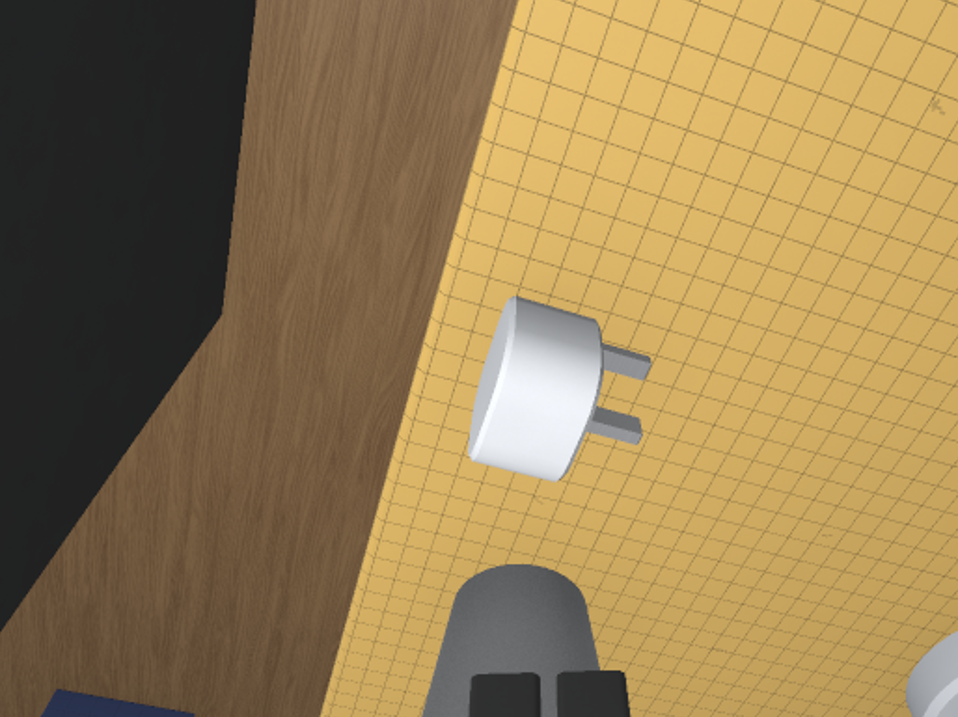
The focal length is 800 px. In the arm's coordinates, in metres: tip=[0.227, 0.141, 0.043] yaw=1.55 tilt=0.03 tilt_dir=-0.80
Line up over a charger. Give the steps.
Charger: pixel (547, 392)
Going straight down, the gripper lands at: (545, 262)
Error right in the image ≈ 0.000 m
Error up in the image ≈ -0.017 m
Image right, in the arm's axes = (cos(yaw), sin(yaw)) = (cos(1.55), sin(1.55)) = (0.021, 1.000)
Image up, in the arm's axes = (-sin(yaw), cos(yaw)) = (-1.000, 0.021)
Move = error right × image right + error up × image up = 0.000 × (0.021, 1.000) + (-0.017) × (-1.000, 0.021) = (0.017, 0.000) m
Target = tip + move = (0.227, 0.141) + (0.017, 0.000) = (0.244, 0.141) m
Distance to move = √(0.017² + 0.000²) = 0.017 m
Lined up to begin with (within 0.02 m)? 0.017 < 0.02, so yes
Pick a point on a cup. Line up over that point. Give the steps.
Cup: pixel (492, 639)
Going straight down, the gripper lands at: (545, 262)
Error right in the image ≈ -0.020 m
Error up in the image ≈ -0.118 m
Image right, in the arm's axes = (cos(yaw), sin(yaw)) = (cos(1.55), sin(1.55)) = (0.021, 1.000)
Image up, in the arm's axes = (-sin(yaw), cos(yaw)) = (-1.000, 0.021)
Move = error right × image right + error up × image up = -0.020 × (0.021, 1.000) + (-0.118) × (-1.000, 0.021) = (0.118, -0.022) m
Target = tip + move = (0.227, 0.141) + (0.118, -0.022) = (0.345, 0.119) m
Distance to move = √(0.118² + (-0.022)²) = 0.120 m
Lined up to begin with (within 0.02 m)? 0.120 ≥ 0.02, so no
